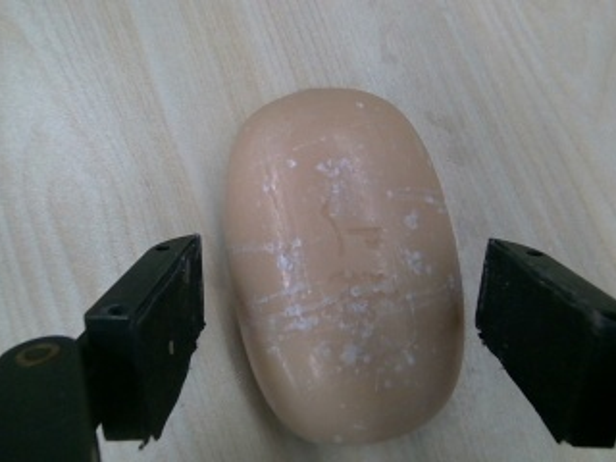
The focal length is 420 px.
- which nearer pixel [414, 330] vs pixel [359, 54]: pixel [414, 330]
- pixel [607, 41] distance from lens: 13.9 cm
- depth at pixel [516, 405]: 12.8 cm
- pixel [226, 426] distance from lens: 11.9 cm
- pixel [143, 264] to pixel [516, 405] straight line: 11.7 cm
